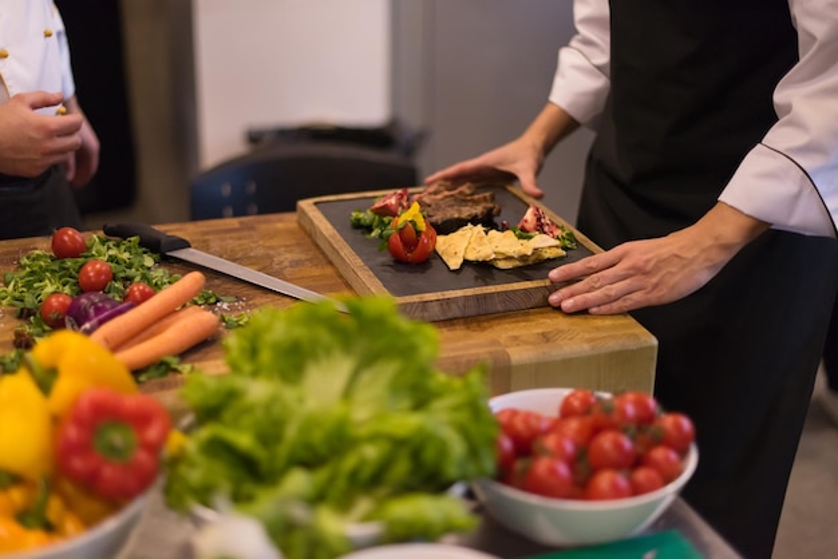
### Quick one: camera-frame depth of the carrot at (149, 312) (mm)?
1623 mm

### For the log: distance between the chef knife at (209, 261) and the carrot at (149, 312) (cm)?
28.9 cm

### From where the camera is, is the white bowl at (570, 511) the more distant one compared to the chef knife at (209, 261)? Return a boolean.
False

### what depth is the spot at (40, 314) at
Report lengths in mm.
1726 mm

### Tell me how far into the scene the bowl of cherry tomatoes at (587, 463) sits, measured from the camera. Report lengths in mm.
1340 mm

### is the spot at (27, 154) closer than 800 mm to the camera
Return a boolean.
False

